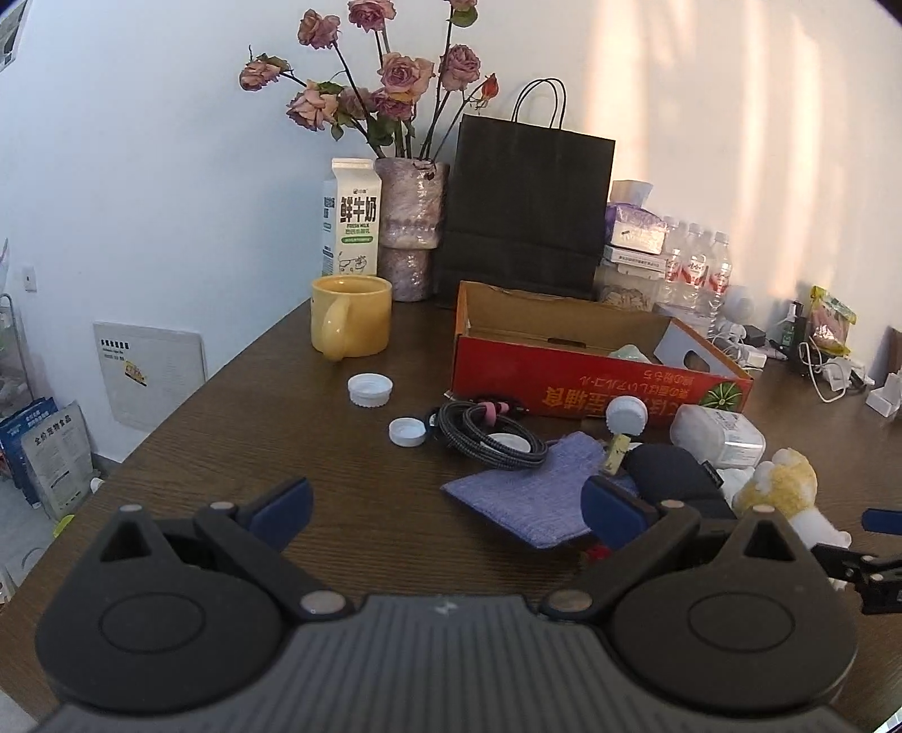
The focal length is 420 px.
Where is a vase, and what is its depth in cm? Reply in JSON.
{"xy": [411, 217], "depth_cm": 64.0}
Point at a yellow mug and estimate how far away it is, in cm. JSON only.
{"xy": [349, 306], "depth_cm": 44.5}
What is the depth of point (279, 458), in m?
0.30
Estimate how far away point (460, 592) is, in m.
0.21
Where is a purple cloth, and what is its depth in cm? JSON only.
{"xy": [536, 505], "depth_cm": 26.7}
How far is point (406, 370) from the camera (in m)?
0.47
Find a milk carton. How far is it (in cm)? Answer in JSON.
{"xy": [352, 194], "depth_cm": 58.1}
